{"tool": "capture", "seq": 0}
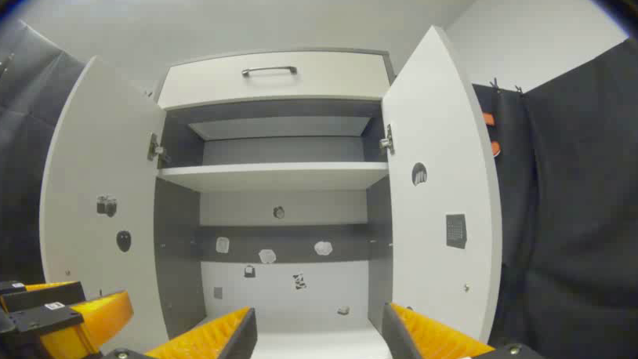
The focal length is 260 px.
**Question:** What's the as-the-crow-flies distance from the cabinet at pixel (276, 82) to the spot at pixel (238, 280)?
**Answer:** 602 mm

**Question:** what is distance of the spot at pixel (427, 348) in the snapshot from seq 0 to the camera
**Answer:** 78 mm

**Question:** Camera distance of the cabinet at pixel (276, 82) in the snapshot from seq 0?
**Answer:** 496 mm

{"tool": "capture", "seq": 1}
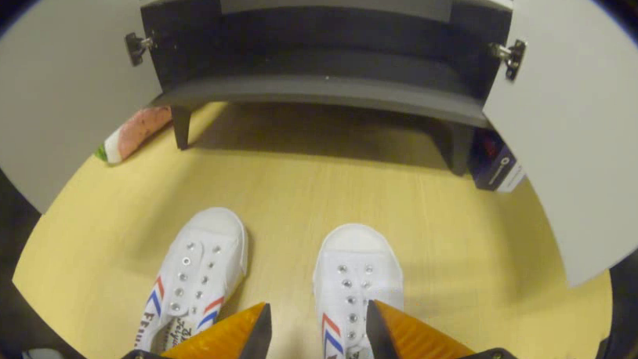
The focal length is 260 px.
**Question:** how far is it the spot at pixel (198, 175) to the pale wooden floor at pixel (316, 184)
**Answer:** 168 mm

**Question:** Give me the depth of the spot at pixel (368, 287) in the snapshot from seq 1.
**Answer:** 191 mm

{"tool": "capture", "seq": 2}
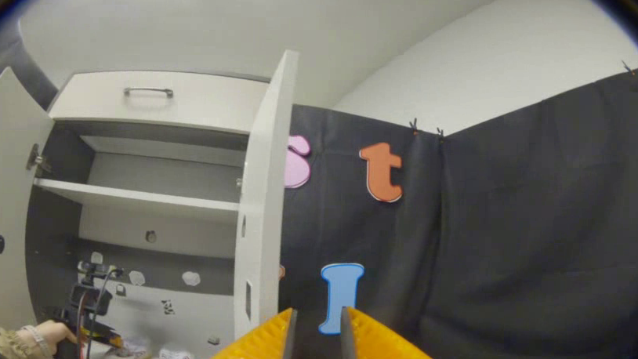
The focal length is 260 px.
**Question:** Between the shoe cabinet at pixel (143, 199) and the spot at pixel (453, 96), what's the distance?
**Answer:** 1513 mm

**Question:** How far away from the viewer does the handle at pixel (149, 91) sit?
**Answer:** 414 mm

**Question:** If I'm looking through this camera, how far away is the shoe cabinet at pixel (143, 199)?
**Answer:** 373 mm

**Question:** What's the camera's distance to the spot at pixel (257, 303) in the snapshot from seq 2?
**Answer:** 160 mm

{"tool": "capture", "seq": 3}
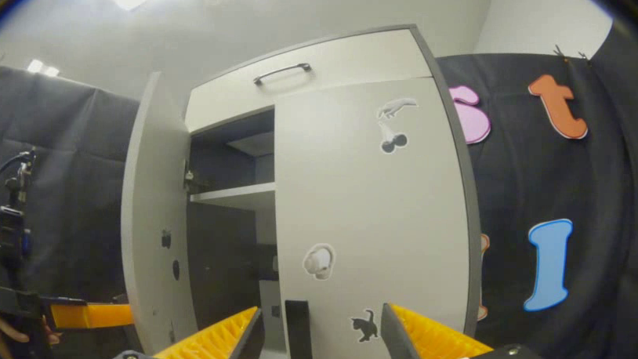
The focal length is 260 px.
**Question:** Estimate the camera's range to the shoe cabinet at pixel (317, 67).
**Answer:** 427 mm

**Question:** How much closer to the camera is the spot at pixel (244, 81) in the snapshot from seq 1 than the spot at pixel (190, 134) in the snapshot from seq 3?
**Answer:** 206 mm

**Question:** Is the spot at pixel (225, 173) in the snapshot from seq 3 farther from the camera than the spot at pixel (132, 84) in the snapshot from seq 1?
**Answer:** yes

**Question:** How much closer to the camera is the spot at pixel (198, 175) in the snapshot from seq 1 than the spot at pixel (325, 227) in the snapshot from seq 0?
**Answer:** 374 mm

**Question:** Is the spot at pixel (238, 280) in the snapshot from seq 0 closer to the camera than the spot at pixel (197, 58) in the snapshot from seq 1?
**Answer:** no

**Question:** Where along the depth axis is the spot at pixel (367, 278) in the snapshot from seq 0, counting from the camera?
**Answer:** 672 mm

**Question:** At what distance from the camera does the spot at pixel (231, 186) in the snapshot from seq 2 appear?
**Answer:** 698 mm

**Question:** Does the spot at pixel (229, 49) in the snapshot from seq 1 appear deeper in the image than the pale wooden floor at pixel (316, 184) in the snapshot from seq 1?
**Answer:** yes

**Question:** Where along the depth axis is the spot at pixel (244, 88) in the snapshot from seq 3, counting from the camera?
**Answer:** 475 mm

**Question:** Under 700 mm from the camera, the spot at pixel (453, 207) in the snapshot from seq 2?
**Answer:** no

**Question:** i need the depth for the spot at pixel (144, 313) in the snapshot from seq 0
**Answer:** 322 mm

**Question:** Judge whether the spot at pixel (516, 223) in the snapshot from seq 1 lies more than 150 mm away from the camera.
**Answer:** yes

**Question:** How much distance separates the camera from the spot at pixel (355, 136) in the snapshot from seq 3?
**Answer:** 360 mm

